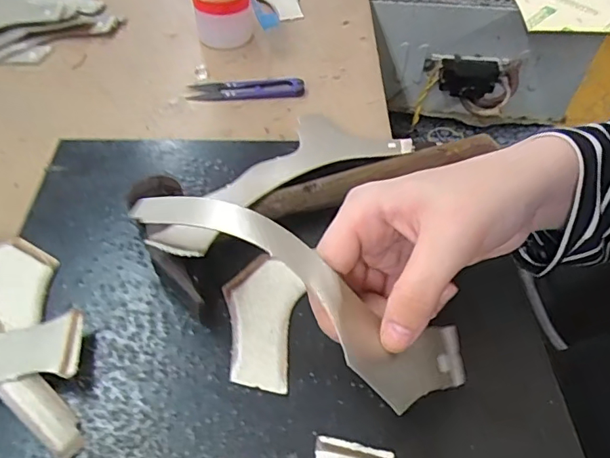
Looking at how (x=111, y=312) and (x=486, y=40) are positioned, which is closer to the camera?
(x=111, y=312)

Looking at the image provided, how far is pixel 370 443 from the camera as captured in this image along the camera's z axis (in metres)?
0.23

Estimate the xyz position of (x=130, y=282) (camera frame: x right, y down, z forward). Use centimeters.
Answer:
(-10.0, 3.1, 28.8)

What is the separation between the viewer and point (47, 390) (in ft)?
0.79

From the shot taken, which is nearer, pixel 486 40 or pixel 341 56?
pixel 341 56

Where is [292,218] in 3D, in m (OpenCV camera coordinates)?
(-0.008, -0.006, 0.306)

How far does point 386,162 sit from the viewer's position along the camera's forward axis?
33.1 centimetres

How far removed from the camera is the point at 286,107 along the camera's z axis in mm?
429

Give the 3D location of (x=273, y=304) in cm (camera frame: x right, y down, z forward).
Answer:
(-1.8, 4.2, 27.8)

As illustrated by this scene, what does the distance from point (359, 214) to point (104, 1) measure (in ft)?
1.48

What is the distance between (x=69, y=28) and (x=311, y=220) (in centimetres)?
34.3

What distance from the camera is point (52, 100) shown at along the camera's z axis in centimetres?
43.2

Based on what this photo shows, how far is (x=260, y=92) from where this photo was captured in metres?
0.44

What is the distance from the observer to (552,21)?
0.56m

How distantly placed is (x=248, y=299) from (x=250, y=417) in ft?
0.21

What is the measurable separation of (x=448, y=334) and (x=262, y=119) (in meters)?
0.24

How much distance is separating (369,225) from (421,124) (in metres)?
0.50

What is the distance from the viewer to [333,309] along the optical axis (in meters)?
0.22

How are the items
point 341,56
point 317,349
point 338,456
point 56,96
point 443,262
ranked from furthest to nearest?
1. point 341,56
2. point 56,96
3. point 317,349
4. point 338,456
5. point 443,262

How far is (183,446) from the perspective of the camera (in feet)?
0.77

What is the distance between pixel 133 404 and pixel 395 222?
6.03 inches

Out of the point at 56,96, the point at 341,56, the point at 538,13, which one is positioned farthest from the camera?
the point at 538,13
